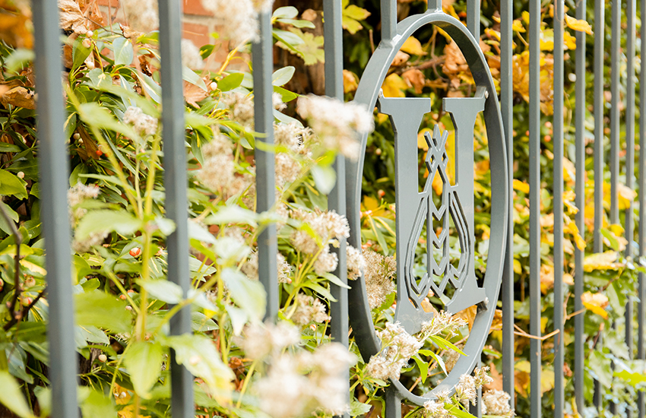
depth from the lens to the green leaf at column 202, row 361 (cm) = 81
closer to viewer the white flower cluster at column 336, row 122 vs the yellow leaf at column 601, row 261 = white flower cluster
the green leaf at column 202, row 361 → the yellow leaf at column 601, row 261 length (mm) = 1307
